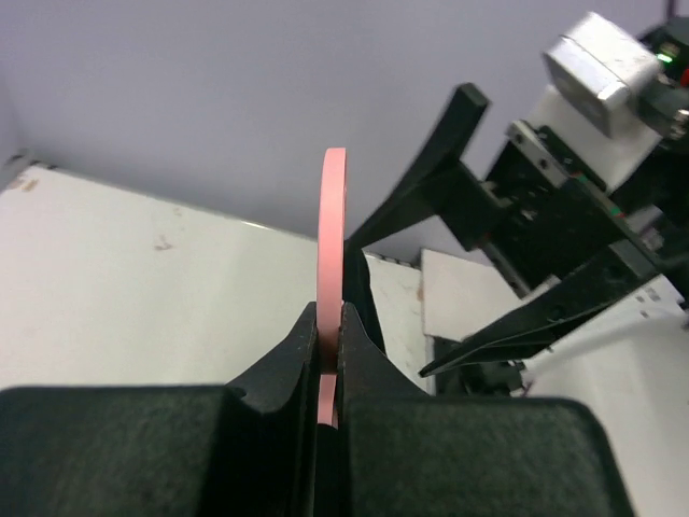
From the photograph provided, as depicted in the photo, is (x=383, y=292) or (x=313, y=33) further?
(x=383, y=292)

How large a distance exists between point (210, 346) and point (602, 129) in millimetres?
526

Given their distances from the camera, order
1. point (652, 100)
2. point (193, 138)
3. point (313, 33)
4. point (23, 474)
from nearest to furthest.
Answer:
point (23, 474) < point (652, 100) < point (313, 33) < point (193, 138)

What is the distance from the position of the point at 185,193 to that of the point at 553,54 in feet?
2.312

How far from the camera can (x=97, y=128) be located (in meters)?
0.686

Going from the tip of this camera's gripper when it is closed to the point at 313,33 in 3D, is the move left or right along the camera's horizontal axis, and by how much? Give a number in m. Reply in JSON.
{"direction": "left", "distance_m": 0.042}

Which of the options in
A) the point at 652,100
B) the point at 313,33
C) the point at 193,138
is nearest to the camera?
the point at 652,100

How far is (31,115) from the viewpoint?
68.0 cm

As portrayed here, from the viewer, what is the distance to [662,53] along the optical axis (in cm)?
17.4

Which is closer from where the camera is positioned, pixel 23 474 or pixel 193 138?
pixel 23 474

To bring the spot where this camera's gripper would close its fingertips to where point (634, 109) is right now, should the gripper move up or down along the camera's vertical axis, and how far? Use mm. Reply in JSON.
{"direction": "up", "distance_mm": 87}

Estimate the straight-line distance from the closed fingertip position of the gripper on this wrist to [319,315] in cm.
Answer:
3.1

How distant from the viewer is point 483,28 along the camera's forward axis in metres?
0.527

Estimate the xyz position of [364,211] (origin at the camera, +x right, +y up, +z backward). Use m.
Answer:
(0.023, 0.090, -0.759)

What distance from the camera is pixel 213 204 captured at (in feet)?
2.548

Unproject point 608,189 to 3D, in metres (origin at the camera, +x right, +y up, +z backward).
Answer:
(0.124, 0.035, -0.201)

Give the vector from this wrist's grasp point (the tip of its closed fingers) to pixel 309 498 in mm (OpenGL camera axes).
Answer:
(0, -20, 70)

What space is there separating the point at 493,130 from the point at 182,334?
53.8 cm

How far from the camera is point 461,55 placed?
1.815 ft

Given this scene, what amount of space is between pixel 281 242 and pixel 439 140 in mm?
523

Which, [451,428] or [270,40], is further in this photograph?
[270,40]

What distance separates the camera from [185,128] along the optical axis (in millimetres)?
670

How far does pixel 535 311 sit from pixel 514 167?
88 mm

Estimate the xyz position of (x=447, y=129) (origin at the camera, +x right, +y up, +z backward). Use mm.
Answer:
(55, 75, -239)

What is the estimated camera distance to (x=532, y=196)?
0.228 metres

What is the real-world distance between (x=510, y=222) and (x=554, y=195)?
0.035 m

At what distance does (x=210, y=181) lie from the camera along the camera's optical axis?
74.1 centimetres
